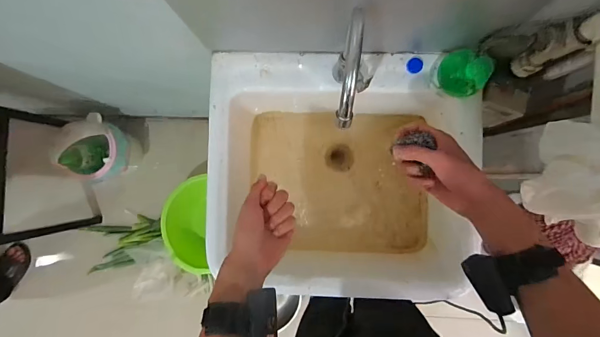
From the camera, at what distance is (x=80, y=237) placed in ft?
5.246

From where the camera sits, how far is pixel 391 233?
2.793 feet

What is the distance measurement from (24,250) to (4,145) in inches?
27.81

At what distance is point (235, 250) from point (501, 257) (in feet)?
1.104

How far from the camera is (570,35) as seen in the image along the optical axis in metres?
0.531

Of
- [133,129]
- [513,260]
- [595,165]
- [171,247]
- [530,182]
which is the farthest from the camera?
[133,129]

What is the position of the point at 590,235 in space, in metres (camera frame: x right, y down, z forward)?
(0.405, 0.093, 0.473)

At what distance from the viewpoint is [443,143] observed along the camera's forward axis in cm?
47.5

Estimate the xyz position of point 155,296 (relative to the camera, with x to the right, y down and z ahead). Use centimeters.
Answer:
(-65.2, 57.9, 153.0)

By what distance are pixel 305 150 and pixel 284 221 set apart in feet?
1.223

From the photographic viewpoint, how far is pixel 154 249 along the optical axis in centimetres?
151.9

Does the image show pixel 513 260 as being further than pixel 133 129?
No

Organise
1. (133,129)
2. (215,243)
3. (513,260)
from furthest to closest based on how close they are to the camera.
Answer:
(133,129)
(215,243)
(513,260)

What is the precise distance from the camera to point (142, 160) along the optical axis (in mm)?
1597

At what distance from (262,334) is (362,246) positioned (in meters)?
0.513

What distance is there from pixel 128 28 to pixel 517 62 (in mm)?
1353

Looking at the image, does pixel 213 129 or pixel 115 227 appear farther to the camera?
pixel 115 227

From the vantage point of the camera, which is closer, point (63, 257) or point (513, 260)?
point (513, 260)

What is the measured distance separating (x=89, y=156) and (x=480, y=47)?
4.636 feet

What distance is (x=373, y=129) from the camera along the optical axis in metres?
0.841

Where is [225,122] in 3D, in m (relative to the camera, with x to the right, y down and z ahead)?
(-0.154, -0.095, 0.702)

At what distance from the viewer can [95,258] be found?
1.656 m

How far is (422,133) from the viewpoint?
46.8 centimetres
